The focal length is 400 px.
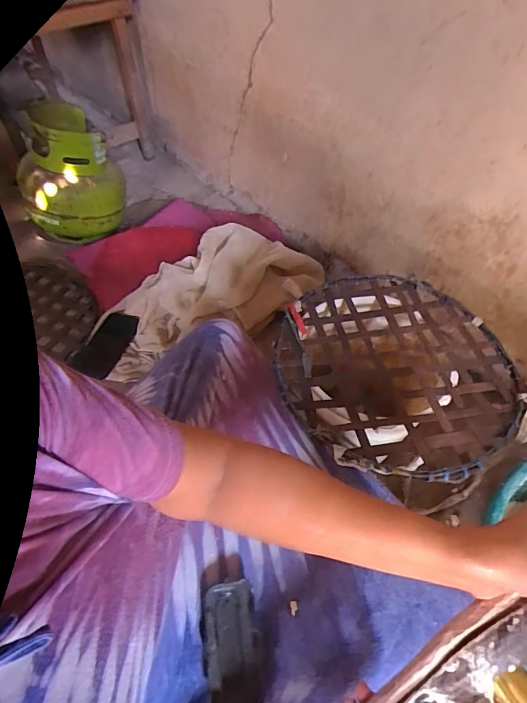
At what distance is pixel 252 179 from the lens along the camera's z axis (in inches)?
47.28

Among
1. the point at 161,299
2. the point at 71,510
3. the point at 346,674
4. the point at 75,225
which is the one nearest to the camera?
the point at 71,510

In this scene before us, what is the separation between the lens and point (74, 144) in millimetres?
1025

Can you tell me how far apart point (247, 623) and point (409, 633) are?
170 millimetres

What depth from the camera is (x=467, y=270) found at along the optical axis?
78.3 centimetres

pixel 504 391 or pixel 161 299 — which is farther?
pixel 161 299

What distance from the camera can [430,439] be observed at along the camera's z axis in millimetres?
517

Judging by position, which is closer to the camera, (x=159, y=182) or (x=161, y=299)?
(x=161, y=299)

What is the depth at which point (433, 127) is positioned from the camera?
2.297ft

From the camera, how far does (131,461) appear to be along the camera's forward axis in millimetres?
296

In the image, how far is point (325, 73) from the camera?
785 mm

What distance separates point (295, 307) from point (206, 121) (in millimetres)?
939

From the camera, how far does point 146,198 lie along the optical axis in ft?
4.596

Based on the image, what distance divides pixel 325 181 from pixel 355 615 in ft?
2.845

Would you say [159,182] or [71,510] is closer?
[71,510]

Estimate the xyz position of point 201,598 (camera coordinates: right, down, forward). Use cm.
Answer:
(-6.7, 26.5, 43.1)

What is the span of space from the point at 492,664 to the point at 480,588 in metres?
0.048

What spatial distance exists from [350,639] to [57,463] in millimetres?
357

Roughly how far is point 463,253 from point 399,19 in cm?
39.7

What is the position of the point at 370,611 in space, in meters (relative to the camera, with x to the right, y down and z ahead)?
(0.113, 0.276, 0.427)

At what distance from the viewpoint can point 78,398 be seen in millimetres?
278

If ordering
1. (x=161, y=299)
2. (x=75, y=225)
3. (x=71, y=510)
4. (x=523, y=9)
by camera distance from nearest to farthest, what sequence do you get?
(x=71, y=510), (x=523, y=9), (x=161, y=299), (x=75, y=225)

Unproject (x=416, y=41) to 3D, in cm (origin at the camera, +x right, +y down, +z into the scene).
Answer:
(24.3, -49.0, 63.7)
